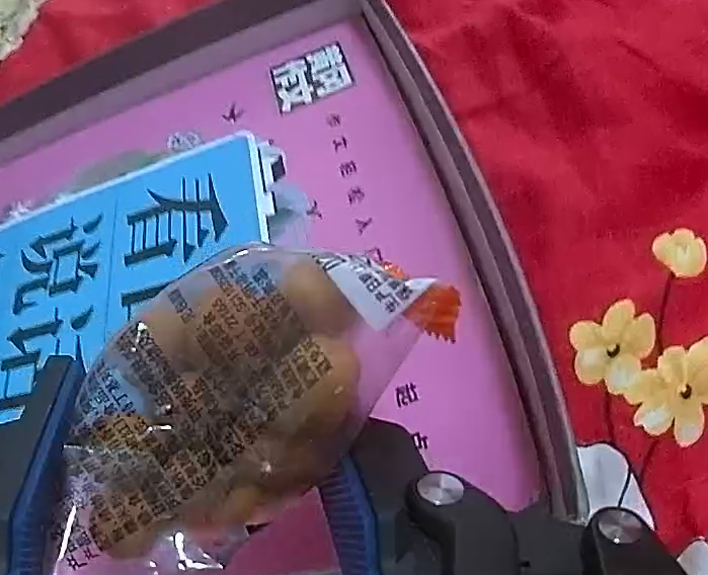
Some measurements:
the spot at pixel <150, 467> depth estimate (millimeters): 88
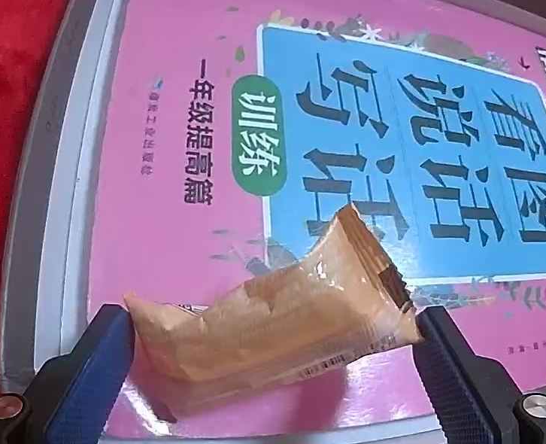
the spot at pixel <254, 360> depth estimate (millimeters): 106
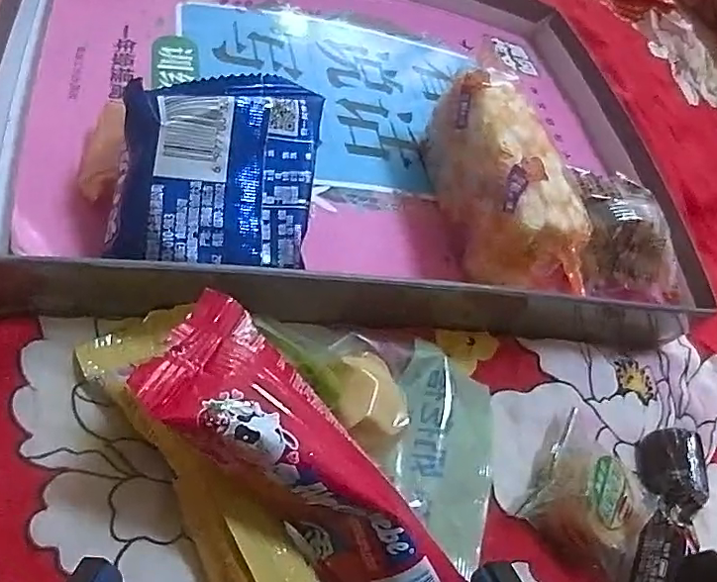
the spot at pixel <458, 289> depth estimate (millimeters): 183
